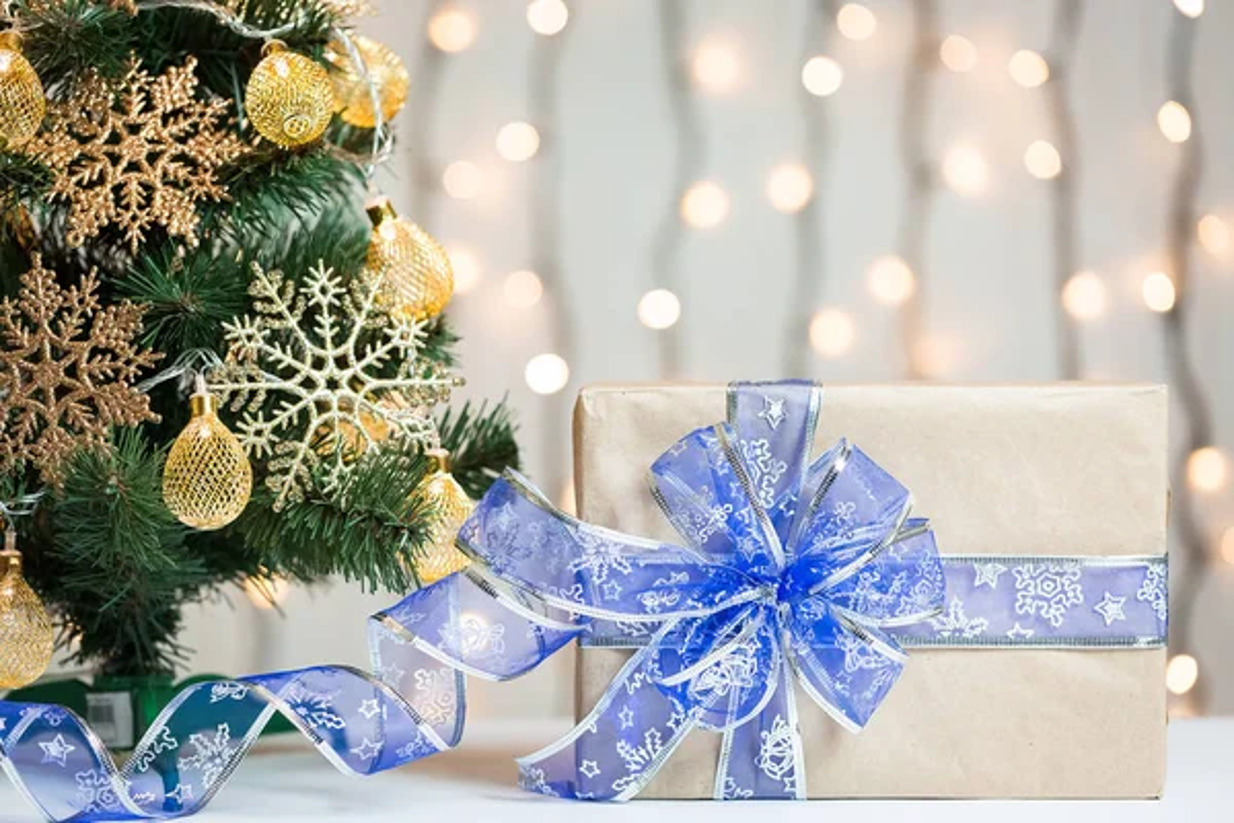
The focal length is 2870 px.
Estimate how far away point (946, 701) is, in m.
1.230
